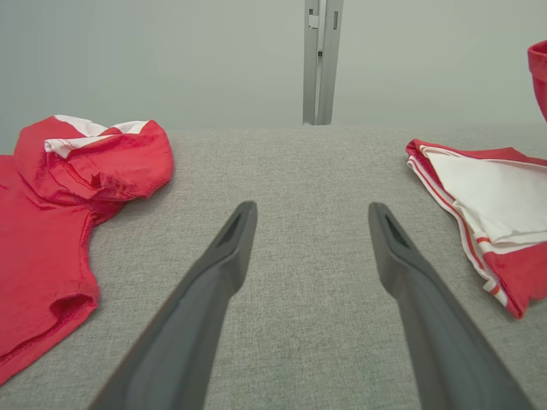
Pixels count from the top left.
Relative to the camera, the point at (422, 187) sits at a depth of 10.6 inches.
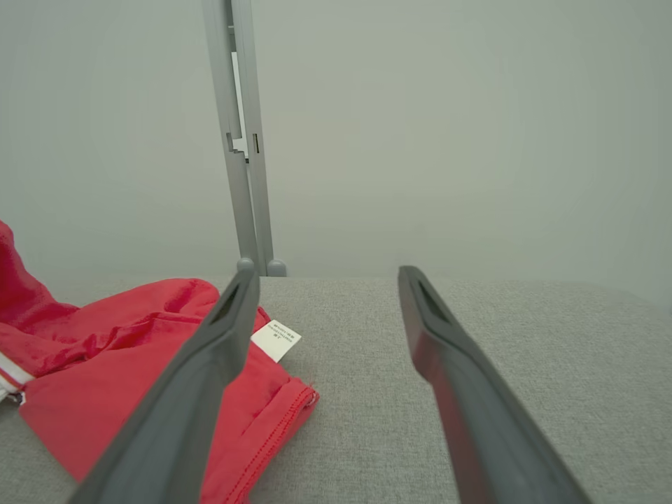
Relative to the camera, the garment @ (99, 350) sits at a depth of 9.7 inches.
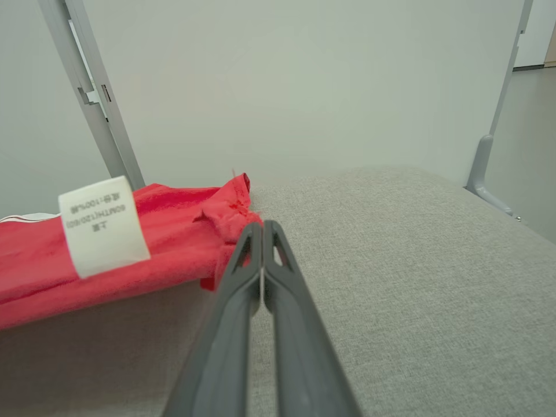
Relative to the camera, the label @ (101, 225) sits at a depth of 3.8 inches.
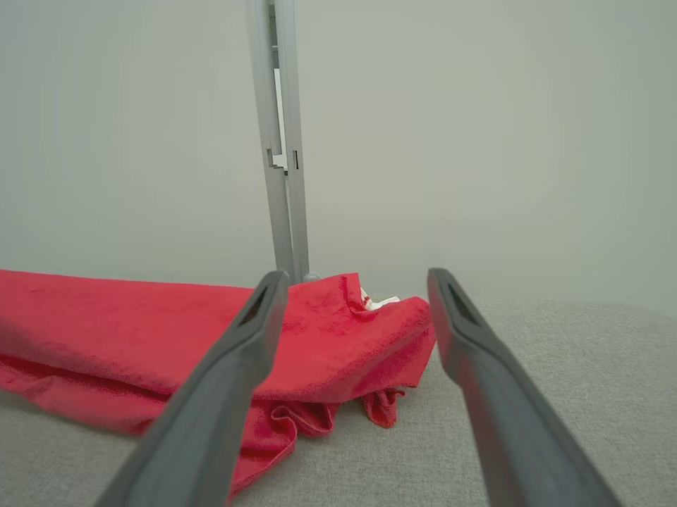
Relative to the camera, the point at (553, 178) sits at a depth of 25.3 inches.
